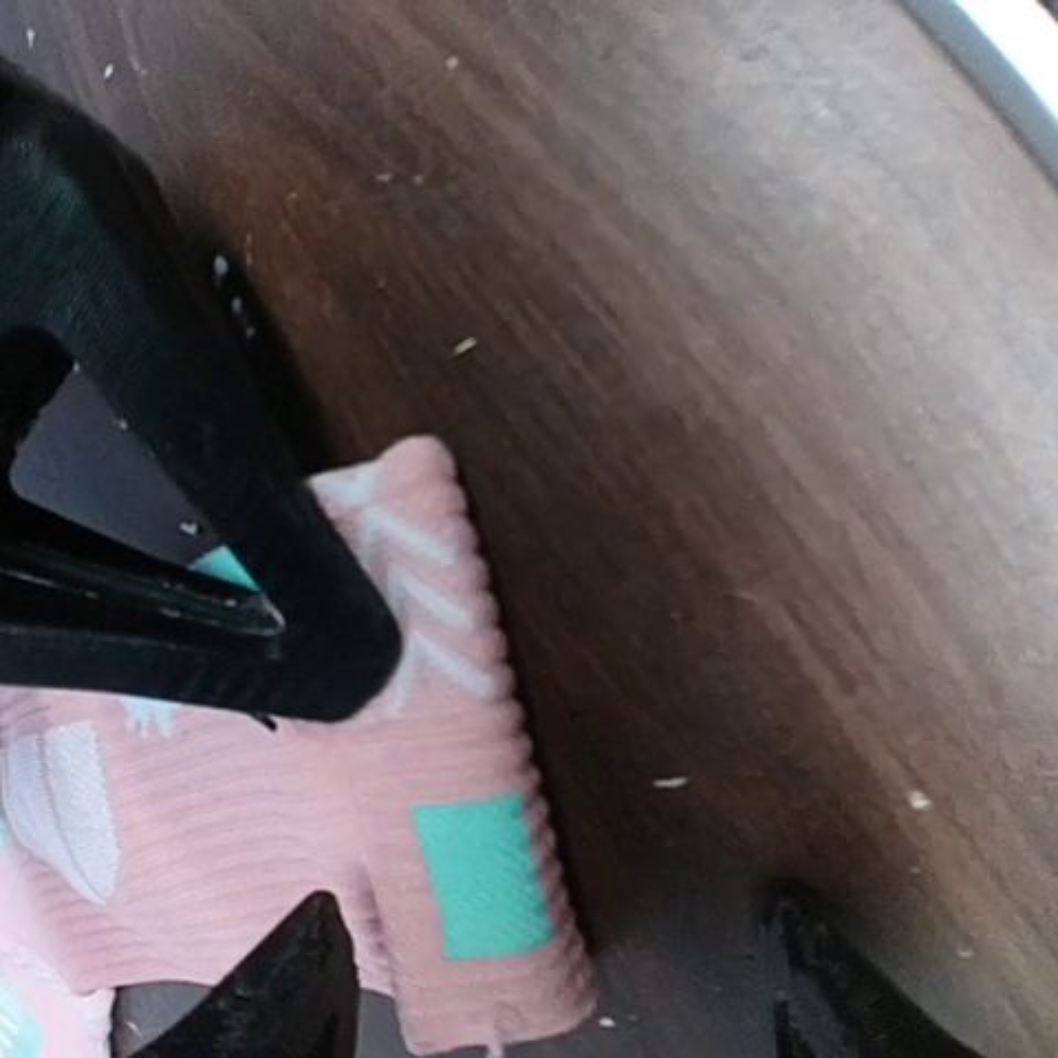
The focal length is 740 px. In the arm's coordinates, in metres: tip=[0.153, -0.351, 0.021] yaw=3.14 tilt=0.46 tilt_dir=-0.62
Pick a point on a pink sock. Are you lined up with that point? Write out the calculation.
Pink sock: at (159, 832)
Where the gripper would land: (560, 931)
Offset right in the picture ≈ -0.083 m
Offset up in the picture ≈ -0.007 m (measured in the arm's xy plane; from this camera angle, the point appears above the landing spot)
Picture right, in the arm's axes = (cos(yaw), sin(yaw)) = (cos(3.14), sin(3.14)) = (-1.000, 0.002)
Picture up, in the arm's axes = (-sin(yaw), cos(yaw)) = (-0.002, -1.000)
Move = offset right × picture right + offset up × picture up = -0.083 × (-1.000, 0.002) + (-0.007) × (-0.002, -1.000) = (0.083, 0.007) m
Goal = tip + move = (0.153, -0.351) + (0.083, 0.007) = (0.236, -0.344) m
Length of the move = √(0.083² + 0.007²) = 0.083 m
Lined up (within 0.02 m)? 0.083 ≥ 0.02, so no
